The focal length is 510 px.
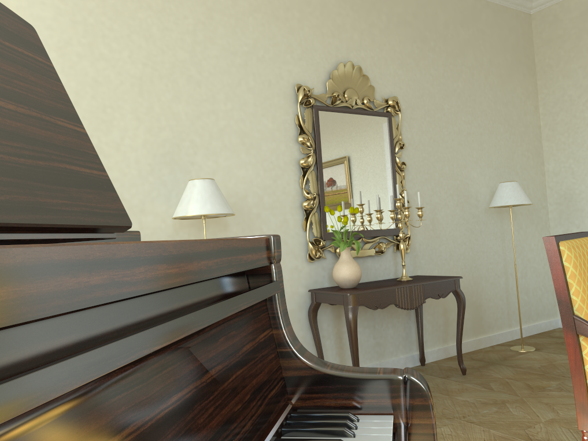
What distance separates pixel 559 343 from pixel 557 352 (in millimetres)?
396

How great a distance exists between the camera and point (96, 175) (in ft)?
1.76

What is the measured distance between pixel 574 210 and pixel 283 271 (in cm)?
350

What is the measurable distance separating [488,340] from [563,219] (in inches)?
65.3

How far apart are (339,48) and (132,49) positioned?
5.63 feet

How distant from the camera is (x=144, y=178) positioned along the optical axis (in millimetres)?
3256

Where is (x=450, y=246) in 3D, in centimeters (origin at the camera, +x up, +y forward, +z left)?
(-24, 476, -145)

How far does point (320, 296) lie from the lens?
12.1ft

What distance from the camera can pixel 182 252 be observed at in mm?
543

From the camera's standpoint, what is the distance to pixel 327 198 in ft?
13.0

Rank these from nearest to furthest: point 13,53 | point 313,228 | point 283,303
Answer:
point 13,53 → point 283,303 → point 313,228

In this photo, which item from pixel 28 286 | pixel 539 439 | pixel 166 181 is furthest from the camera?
pixel 166 181

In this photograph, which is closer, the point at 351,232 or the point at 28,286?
the point at 28,286

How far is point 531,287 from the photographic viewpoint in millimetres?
5391

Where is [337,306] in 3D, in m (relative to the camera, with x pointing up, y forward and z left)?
(-0.67, 4.01, -0.34)

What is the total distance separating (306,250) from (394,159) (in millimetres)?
1164

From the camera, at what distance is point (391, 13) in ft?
14.9

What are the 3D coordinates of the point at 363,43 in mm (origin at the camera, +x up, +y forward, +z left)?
(1502, 4355, -594)

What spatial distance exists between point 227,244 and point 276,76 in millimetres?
3363

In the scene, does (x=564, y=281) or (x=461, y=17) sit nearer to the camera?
(x=564, y=281)

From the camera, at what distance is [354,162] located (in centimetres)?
414

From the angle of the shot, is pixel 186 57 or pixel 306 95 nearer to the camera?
pixel 186 57

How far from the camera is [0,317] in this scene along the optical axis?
0.29 m
